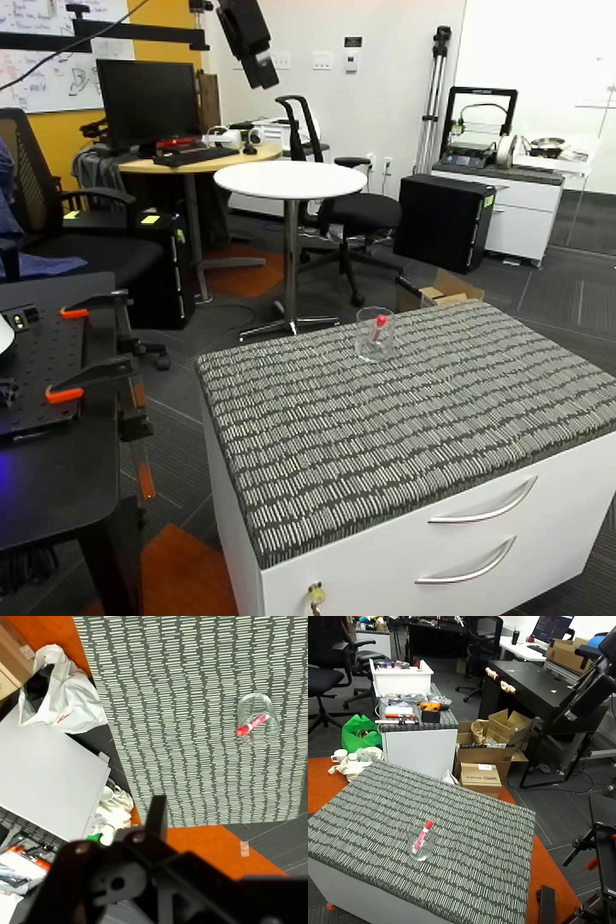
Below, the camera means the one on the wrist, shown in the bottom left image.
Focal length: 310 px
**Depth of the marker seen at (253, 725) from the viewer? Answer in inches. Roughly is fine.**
24

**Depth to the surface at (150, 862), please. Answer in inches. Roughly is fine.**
4

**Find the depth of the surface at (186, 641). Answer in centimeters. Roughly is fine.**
60

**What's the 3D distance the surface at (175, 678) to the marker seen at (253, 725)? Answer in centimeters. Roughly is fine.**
19

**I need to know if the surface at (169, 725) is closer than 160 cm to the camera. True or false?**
True

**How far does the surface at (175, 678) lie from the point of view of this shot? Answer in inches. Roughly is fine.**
26

